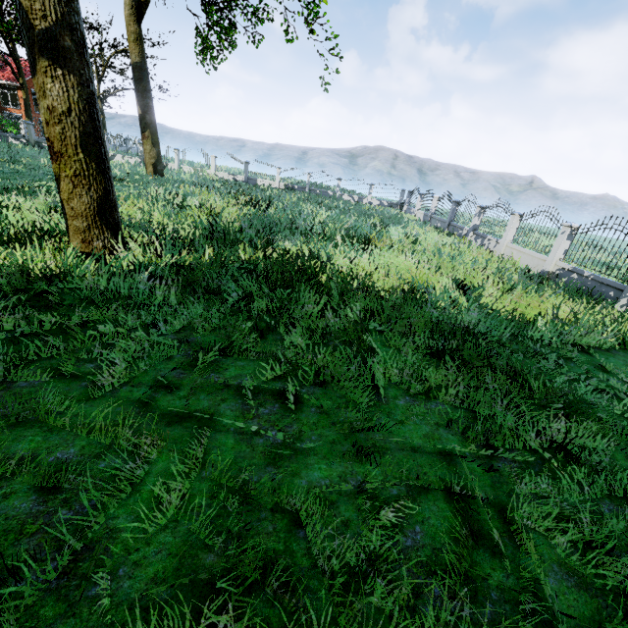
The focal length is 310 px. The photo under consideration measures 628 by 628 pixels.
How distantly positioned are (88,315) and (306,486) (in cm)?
420

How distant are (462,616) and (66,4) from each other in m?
8.59

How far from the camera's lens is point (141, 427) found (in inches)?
120

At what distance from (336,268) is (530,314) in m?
5.09

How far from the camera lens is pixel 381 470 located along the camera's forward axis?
304 centimetres

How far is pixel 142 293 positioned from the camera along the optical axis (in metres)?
5.69

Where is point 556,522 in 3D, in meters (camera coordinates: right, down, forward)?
(2.20, 1.89, 2.84)

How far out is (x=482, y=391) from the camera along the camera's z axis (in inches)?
169

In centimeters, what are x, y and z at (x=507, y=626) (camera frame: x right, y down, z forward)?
(129, 207, 208)

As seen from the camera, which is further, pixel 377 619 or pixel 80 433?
pixel 80 433

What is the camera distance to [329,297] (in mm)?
6973

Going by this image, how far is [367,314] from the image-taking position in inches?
246

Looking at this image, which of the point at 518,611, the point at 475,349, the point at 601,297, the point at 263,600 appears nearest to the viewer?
the point at 263,600

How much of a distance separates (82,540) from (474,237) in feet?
63.8

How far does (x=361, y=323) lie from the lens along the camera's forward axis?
564 cm

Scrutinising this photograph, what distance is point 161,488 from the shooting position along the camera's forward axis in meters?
2.54

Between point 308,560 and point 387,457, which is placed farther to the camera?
point 387,457

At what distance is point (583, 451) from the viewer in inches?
143

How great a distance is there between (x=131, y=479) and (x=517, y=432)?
13.3 feet

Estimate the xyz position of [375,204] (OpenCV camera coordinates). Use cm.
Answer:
(618, -1103, 3166)

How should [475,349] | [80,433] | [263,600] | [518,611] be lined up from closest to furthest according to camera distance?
[263,600] → [518,611] → [80,433] → [475,349]

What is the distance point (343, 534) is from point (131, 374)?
2.84 m
